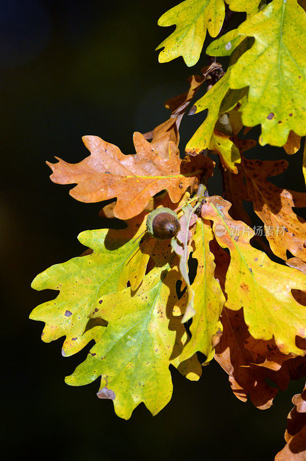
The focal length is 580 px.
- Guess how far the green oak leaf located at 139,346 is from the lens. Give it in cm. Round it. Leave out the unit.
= 32
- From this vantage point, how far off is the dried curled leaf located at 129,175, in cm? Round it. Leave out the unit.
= 33
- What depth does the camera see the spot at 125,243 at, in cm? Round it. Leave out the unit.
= 34
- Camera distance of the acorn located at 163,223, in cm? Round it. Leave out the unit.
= 30
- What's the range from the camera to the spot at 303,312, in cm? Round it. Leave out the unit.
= 30
